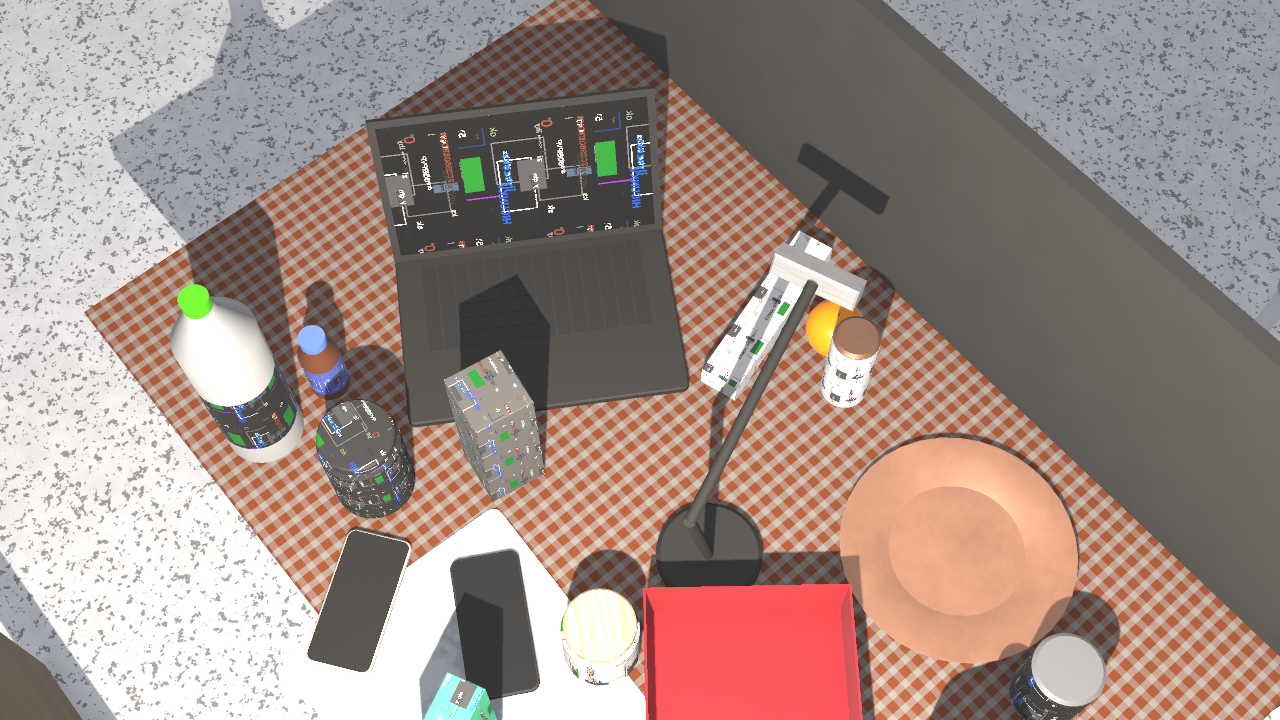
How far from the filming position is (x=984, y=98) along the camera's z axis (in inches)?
56.86

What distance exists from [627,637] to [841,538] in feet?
0.931

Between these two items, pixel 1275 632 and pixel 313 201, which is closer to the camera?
pixel 1275 632

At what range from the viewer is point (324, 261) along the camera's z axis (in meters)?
1.832

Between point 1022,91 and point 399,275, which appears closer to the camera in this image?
point 399,275

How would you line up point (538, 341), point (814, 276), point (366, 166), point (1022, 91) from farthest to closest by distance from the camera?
point (1022, 91)
point (366, 166)
point (538, 341)
point (814, 276)

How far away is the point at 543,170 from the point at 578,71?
255mm

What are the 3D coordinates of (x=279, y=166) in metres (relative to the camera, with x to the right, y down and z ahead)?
(-0.671, -0.360, 2.808)

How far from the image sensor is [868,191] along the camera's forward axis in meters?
1.714

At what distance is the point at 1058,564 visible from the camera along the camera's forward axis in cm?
164.8

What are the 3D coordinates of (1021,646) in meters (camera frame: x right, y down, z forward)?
(0.406, 0.305, 1.606)

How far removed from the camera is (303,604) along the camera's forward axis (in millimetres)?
2436

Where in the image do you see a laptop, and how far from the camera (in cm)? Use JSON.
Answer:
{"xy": [531, 248], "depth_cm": 182.6}

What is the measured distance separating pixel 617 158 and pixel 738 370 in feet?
0.935

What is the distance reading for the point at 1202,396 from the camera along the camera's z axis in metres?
1.437

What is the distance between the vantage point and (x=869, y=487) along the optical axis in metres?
1.687

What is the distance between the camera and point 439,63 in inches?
114.64

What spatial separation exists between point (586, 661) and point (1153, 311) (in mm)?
650

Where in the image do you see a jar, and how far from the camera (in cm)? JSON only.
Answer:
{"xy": [600, 637], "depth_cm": 152.3}
